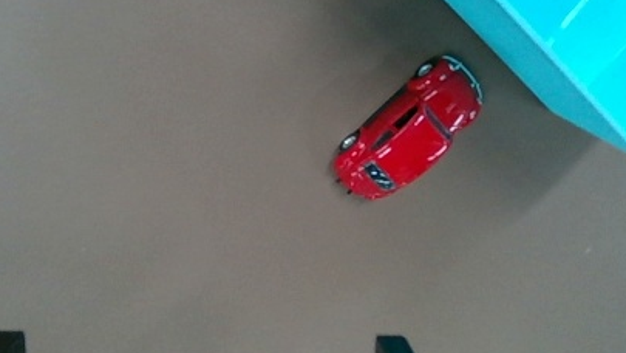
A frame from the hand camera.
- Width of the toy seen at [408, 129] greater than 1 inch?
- Yes
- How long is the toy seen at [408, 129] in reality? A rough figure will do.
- 11 centimetres
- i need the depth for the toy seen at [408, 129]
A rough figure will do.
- 38 centimetres
